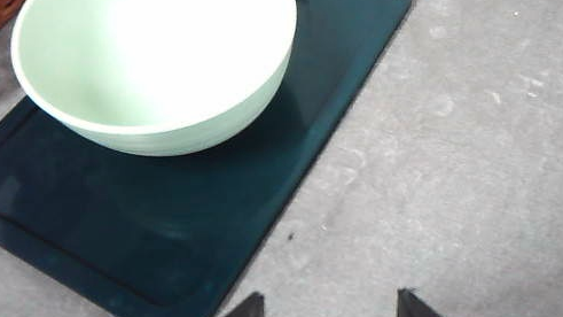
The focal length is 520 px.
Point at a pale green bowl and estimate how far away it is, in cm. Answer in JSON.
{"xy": [153, 23], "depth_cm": 29.3}
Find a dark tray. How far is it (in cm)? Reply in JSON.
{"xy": [214, 241], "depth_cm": 25.5}
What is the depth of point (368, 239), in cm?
25.9
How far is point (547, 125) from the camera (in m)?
0.290
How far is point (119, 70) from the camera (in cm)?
28.5
